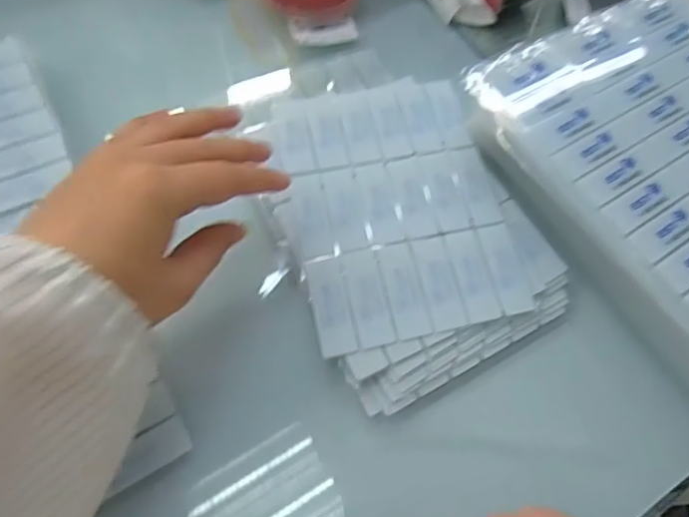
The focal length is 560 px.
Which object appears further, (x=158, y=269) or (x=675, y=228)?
(x=675, y=228)

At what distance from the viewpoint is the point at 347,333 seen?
323mm

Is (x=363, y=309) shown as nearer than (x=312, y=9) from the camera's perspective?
Yes

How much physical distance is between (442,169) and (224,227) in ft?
0.493

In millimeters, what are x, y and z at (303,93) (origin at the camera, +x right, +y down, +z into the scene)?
(-26, -118, 404)

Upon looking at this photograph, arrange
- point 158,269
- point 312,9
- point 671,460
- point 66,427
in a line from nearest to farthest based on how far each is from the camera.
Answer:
1. point 66,427
2. point 158,269
3. point 671,460
4. point 312,9

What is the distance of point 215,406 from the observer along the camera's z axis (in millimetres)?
321

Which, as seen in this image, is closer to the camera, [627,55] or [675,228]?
[675,228]

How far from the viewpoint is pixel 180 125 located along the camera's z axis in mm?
297

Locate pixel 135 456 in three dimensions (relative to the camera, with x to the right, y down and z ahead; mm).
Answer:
(-102, 99, 302)

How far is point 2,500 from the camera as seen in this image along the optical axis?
0.715ft

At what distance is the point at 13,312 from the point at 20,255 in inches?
1.16

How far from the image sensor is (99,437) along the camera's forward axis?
24.0 cm

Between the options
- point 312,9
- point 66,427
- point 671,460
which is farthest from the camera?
point 312,9

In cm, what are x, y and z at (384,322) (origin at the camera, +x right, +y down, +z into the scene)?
(2.5, 3.7, 32.6)

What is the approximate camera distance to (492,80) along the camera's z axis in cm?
35.6

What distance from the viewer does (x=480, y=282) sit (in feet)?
1.098

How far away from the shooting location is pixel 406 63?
42.3 cm

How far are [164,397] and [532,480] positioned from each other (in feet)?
0.683

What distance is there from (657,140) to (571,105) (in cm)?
5.9

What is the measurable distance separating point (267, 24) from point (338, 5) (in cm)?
6.1

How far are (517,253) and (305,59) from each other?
219mm

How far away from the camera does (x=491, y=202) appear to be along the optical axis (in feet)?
1.177
